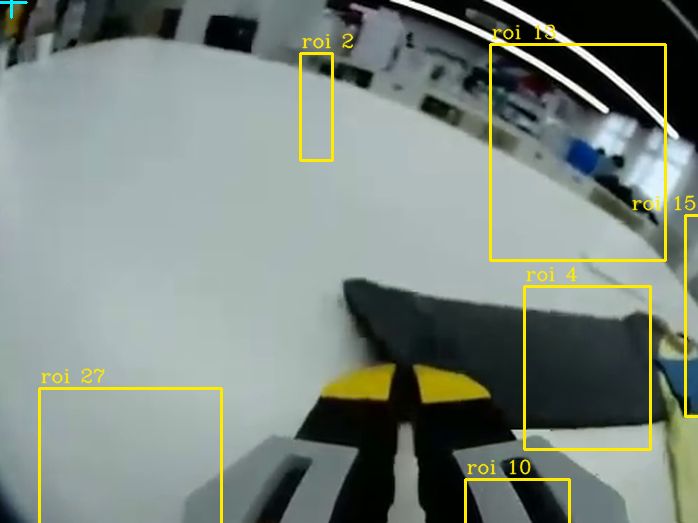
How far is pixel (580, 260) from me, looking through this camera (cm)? Approx. 35.6 centimeters.
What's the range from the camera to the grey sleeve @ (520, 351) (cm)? Approx. 18.4 centimeters.
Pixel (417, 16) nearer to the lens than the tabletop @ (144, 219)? No.
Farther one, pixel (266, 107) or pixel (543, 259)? Pixel (266, 107).
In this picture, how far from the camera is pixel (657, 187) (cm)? Approx. 283.8 centimeters.
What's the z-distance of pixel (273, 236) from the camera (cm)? Approx. 20.7 centimeters.
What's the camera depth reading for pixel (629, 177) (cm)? Approx. 345.1 centimeters.
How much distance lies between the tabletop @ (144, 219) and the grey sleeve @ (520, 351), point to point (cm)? Approx. 27.8 centimeters.
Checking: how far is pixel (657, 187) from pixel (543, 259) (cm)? Approx. 532.6 centimeters.
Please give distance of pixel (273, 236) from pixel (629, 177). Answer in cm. Approx. 599.3 centimeters.
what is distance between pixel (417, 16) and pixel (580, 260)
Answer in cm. Approx. 620.8 centimeters.
